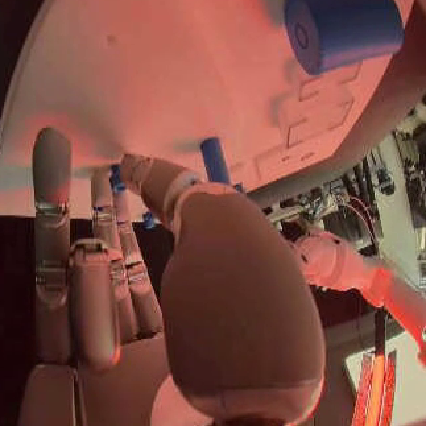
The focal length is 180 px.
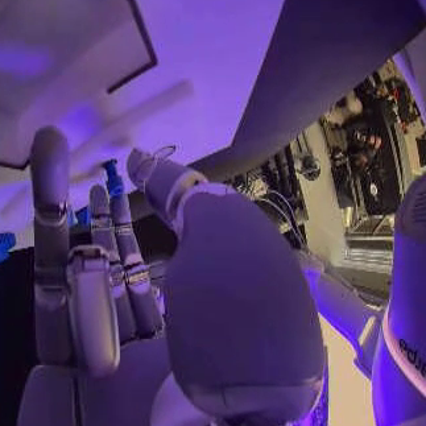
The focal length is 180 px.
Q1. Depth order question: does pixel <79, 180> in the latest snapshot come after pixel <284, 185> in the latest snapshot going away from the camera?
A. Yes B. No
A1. B. No

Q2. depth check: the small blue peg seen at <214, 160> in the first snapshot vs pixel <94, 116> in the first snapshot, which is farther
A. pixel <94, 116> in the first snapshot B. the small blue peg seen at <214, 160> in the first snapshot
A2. B. the small blue peg seen at <214, 160> in the first snapshot

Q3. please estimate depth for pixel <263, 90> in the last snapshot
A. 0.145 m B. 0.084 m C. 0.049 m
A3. A. 0.145 m

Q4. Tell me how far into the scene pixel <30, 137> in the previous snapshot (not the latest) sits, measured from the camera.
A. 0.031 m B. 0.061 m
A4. B. 0.061 m

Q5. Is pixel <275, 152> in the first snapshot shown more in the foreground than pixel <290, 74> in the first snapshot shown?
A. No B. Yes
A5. A. No

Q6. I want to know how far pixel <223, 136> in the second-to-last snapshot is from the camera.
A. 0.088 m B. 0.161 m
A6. B. 0.161 m

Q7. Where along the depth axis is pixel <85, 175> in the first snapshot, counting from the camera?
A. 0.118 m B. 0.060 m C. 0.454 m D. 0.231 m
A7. A. 0.118 m

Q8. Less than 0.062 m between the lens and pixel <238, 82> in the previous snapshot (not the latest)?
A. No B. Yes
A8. A. No

